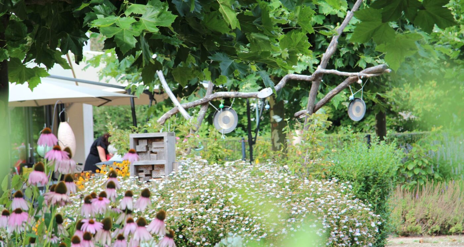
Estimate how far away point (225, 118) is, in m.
15.90
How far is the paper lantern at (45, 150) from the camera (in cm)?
1806.4
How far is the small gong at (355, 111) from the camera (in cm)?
1666.2
